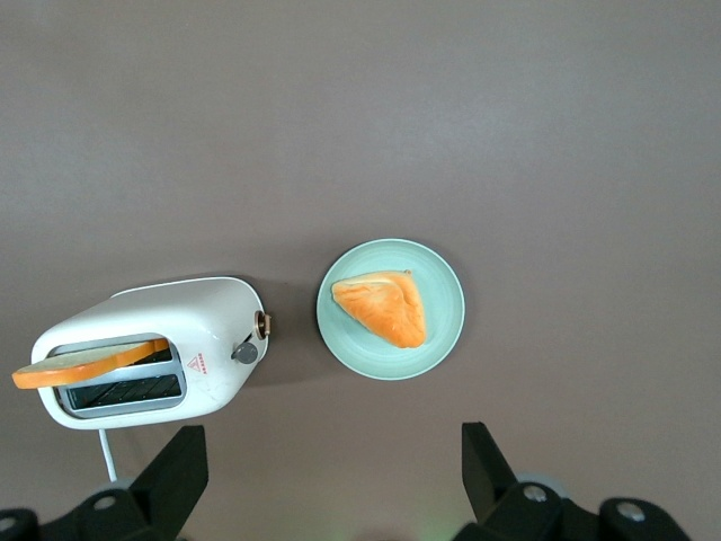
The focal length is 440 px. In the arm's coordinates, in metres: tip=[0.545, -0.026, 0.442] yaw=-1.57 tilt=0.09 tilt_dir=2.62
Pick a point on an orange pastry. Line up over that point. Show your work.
Orange pastry: pixel (384, 301)
Going straight down, the gripper lands at: (374, 244)
Offset right in the picture ≈ 0.014 m
Offset up in the picture ≈ -0.069 m
Picture right, in the arm's axes = (cos(yaw), sin(yaw)) = (cos(-1.57), sin(-1.57)) = (0.001, -1.000)
Picture up, in the arm's axes = (-sin(yaw), cos(yaw)) = (1.000, 0.001)
Move = offset right × picture right + offset up × picture up = 0.014 × (0.001, -1.000) + (-0.069) × (1.000, 0.001) = (-0.069, -0.014) m
New position = tip + move = (0.545, -0.026) + (-0.069, -0.014) = (0.476, -0.040) m
Distance to move = √((-0.069)² + (-0.014)²) = 0.070 m
Already lined up (within 0.02 m)? 0.070 ≥ 0.02, so no
